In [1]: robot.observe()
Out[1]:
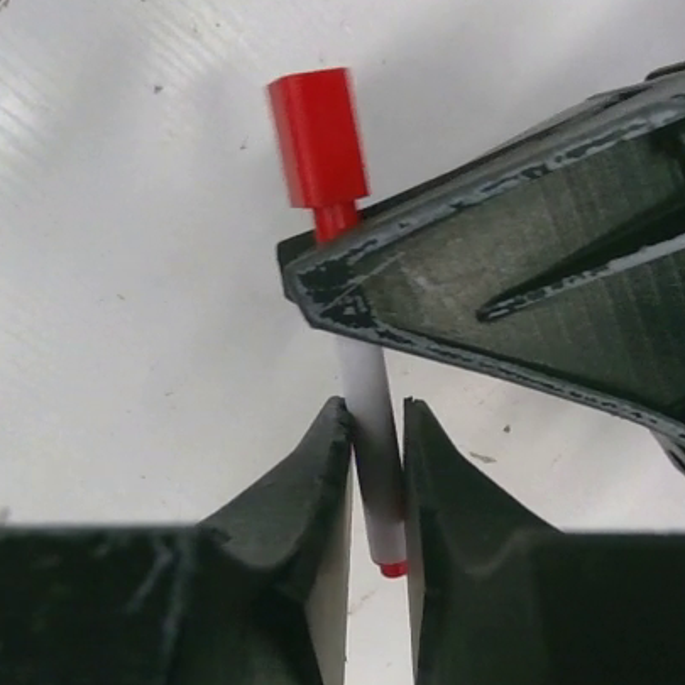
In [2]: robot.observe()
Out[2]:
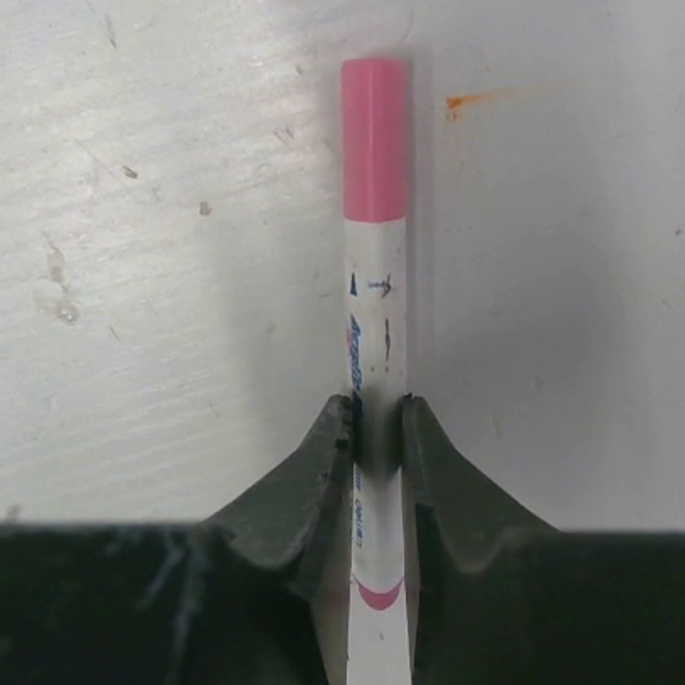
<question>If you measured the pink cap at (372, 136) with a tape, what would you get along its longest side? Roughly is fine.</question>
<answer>~3 centimetres</answer>
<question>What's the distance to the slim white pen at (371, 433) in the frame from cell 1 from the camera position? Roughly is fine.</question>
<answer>~13 centimetres</answer>
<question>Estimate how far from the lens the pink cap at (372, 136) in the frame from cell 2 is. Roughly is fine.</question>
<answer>~12 centimetres</answer>
